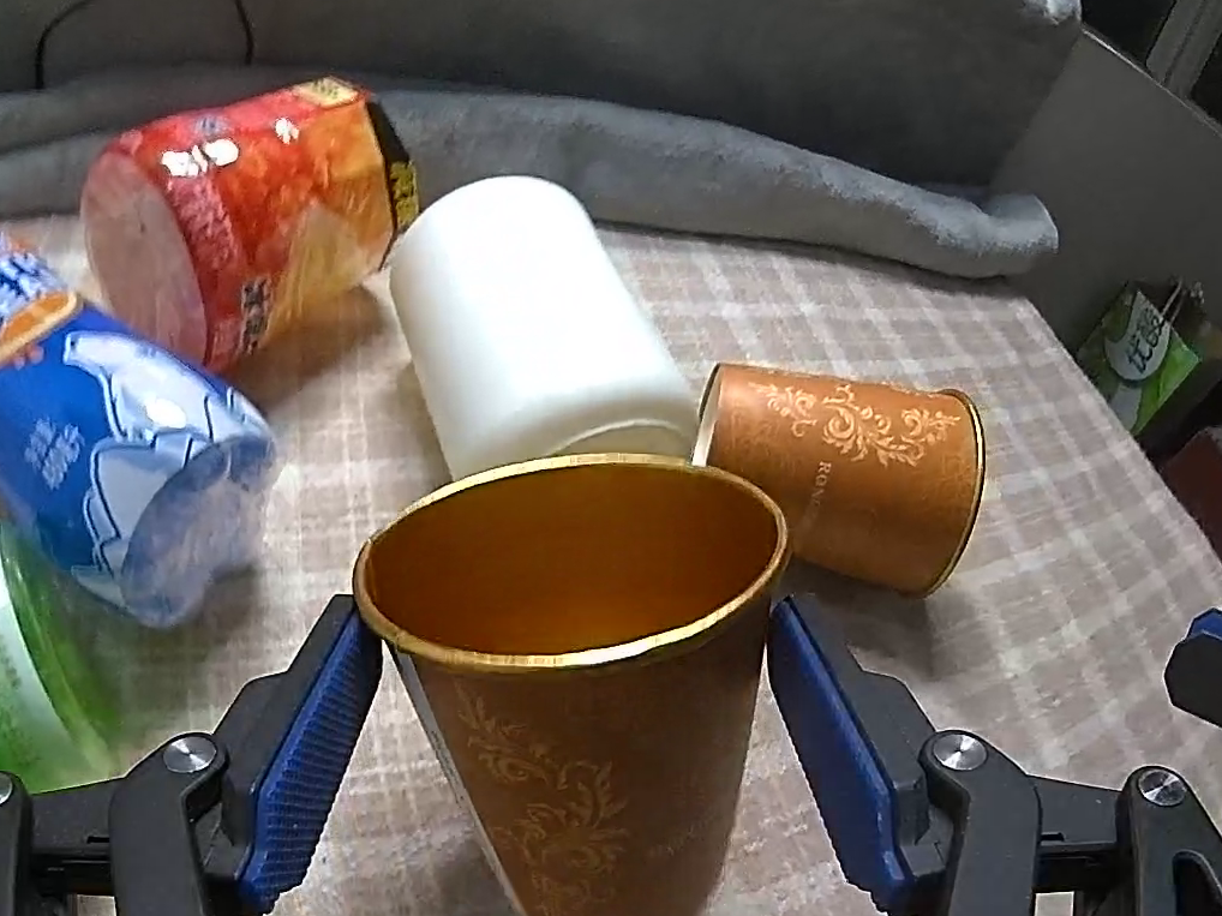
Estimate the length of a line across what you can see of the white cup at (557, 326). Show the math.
Real size ≈ 6.6 cm
Edges: (417, 373), (635, 301)
Size in the image = √((635 - 417)² + (373 - 301)²) = 230 px
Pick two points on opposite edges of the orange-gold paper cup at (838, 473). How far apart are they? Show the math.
Real size ≈ 5.7 cm
Edges: (827, 567), (849, 381)
Size in the image = √((849 - 827)² + (567 - 381)²) = 187 px
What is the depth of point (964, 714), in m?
0.21
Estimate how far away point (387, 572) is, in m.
0.12
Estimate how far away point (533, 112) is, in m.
0.32
